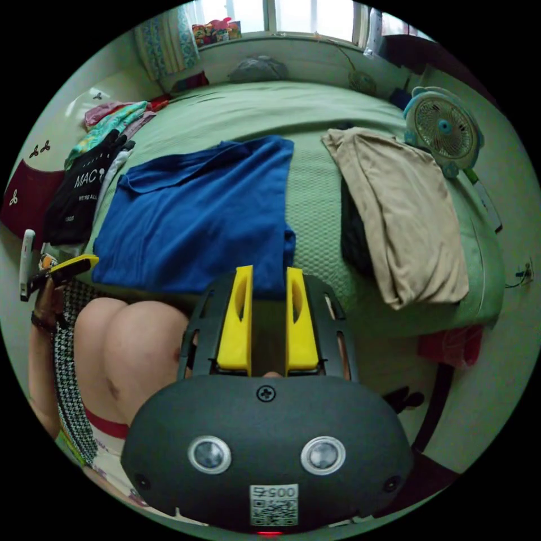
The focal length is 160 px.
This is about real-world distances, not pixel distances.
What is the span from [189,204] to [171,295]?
15.2cm

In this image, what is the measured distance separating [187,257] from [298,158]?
0.872ft

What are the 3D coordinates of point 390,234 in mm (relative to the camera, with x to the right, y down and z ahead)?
(137, -47, 149)

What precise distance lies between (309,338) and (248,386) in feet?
0.119

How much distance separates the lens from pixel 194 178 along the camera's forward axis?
0.250 m

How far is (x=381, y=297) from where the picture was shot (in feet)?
0.609

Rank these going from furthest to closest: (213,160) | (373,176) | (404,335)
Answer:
(213,160) > (404,335) > (373,176)

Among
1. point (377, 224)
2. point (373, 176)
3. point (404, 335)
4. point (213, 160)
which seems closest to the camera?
point (377, 224)

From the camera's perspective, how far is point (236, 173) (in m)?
0.240

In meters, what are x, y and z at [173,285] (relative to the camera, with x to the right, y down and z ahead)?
(-0.150, 0.016, 0.211)

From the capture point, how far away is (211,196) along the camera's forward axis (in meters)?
0.231

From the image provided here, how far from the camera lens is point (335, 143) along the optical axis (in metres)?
0.236

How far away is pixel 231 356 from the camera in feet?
0.205

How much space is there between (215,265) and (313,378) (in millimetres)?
187

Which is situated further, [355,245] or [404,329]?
[404,329]

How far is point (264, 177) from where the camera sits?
23.3cm

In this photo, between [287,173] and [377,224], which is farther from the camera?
[287,173]

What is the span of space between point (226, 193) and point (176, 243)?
4.46 inches

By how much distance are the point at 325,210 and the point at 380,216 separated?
0.258 ft

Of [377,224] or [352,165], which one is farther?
[352,165]

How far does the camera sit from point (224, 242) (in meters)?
0.205

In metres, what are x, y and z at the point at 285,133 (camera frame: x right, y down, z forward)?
(0.030, -0.319, 0.275)

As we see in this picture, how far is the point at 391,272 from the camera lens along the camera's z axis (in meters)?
0.143
